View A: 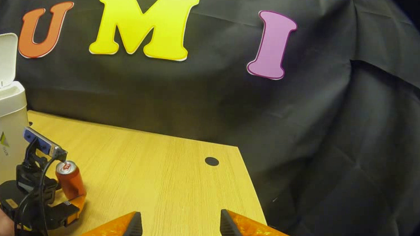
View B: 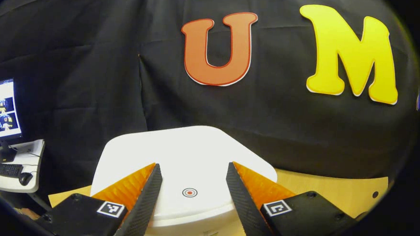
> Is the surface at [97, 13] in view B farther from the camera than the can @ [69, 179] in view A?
yes
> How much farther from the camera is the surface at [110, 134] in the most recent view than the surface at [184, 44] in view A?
6.3 inches
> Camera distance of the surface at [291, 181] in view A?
31.3 inches
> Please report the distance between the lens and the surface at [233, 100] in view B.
18.3 inches
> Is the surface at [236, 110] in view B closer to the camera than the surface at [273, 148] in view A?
yes
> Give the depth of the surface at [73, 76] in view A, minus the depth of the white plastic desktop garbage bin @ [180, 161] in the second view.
13.4 inches
